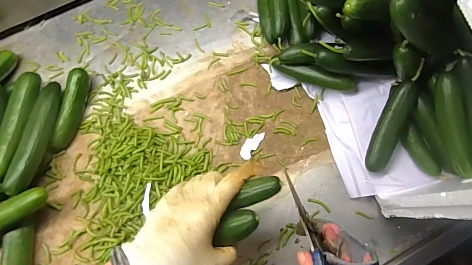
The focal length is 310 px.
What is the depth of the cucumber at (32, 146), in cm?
41.2
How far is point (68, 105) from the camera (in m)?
0.439
